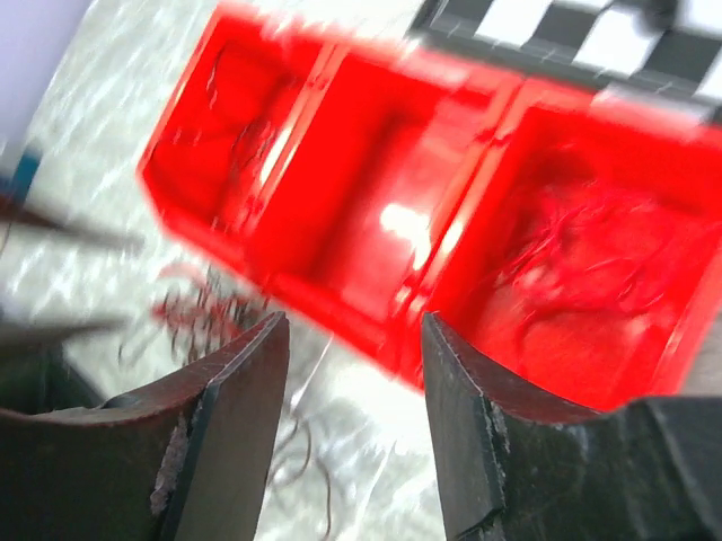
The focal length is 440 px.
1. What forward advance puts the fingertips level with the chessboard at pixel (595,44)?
Approximately 0.203 metres.
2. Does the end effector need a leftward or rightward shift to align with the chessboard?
The chessboard? right.
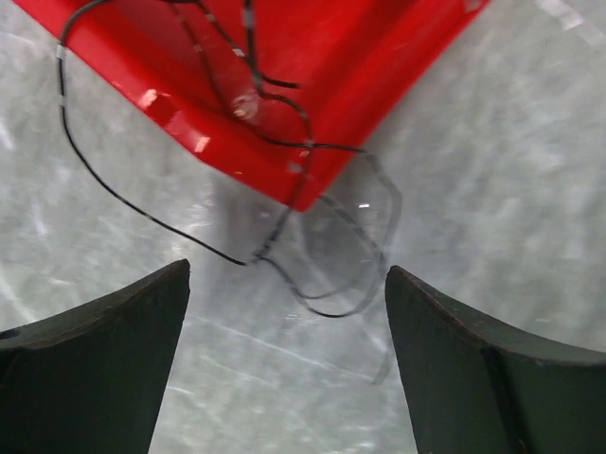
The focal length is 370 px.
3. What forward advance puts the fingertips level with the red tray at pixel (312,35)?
Approximately 0.094 metres.
